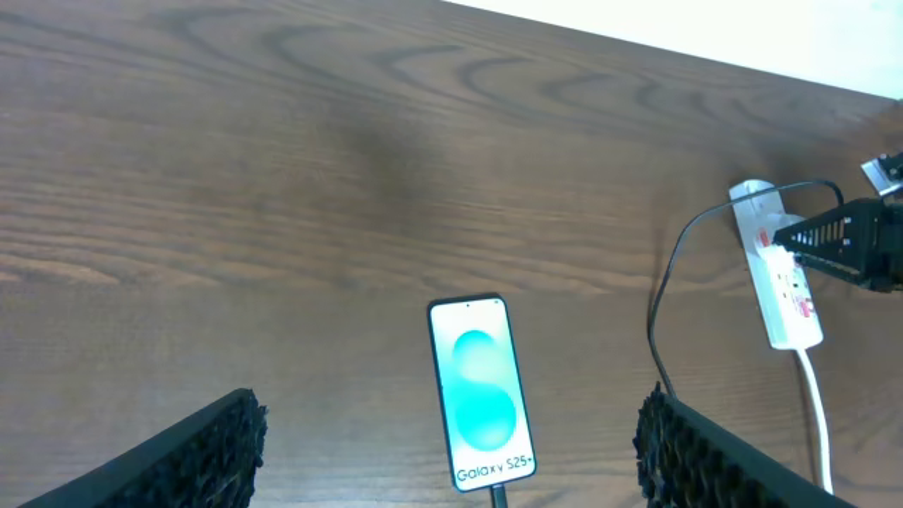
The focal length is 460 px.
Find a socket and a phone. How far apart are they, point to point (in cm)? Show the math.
Socket: pixel (779, 275), depth ≈ 52.8 cm
Phone: pixel (474, 357), depth ≈ 40.7 cm
Offset across the image ≈ 36.6 cm
Depth offset = 52.8 − 40.7 = 12.1 cm
Total distance = √(offset across the image² + depth offset²) = √(36.6² + 12.1²) = 38.5 cm
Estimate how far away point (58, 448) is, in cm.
30.8
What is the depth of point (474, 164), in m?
0.479
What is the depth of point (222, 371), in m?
0.351
